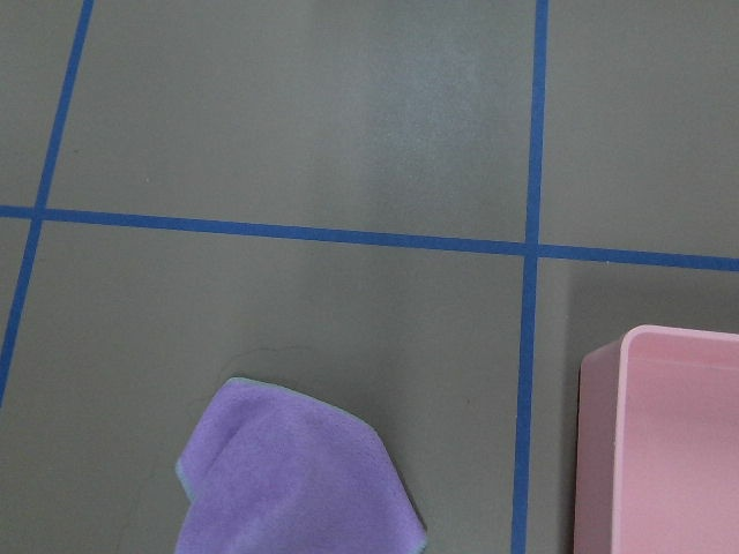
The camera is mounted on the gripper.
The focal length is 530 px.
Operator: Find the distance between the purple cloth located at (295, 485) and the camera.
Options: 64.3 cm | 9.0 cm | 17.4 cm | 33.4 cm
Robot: 33.4 cm
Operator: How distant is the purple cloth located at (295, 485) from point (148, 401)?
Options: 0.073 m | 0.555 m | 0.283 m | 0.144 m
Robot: 0.144 m
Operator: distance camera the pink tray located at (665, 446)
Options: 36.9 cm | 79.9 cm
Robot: 36.9 cm
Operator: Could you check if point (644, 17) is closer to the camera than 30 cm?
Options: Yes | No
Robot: No
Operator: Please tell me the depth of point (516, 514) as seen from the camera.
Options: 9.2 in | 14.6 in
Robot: 14.6 in
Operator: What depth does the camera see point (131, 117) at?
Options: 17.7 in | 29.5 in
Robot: 17.7 in
